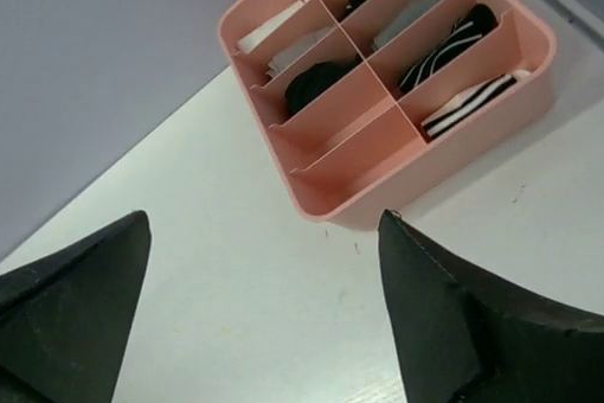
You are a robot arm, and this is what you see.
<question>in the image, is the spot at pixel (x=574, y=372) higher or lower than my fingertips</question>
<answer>lower</answer>
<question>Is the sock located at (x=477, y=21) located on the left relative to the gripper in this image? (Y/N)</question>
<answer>N</answer>
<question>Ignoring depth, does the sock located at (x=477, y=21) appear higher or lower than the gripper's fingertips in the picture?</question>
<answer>higher</answer>
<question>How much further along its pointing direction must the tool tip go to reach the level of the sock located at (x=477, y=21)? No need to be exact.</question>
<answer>11in</answer>
